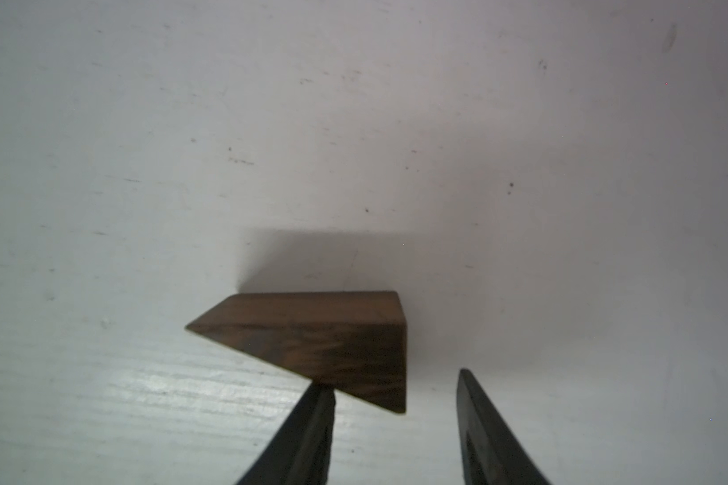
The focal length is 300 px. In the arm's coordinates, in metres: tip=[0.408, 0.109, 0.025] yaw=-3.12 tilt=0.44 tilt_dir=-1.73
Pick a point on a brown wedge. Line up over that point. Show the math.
Brown wedge: at (329, 339)
Going straight down, the gripper lands at: (389, 387)
Gap right in the picture: about -0.018 m
Gap up in the picture: about 0.020 m
Picture right, in the arm's axes = (cos(yaw), sin(yaw)) = (cos(-3.12), sin(-3.12)) = (-1.000, -0.022)
Picture up, in the arm's axes = (-sin(yaw), cos(yaw)) = (0.022, -1.000)
Move = gap right * picture right + gap up * picture up = -0.018 * (-1.000, -0.022) + 0.020 * (0.022, -1.000) = (0.018, -0.020) m
Goal = tip + move = (0.408, 0.109) + (0.018, -0.020) = (0.426, 0.089) m
Distance to move = sqrt(0.018^2 + (-0.020)^2) = 0.027 m
Lined up to begin with (within 0.02 m)? 0.027 >= 0.02, so no
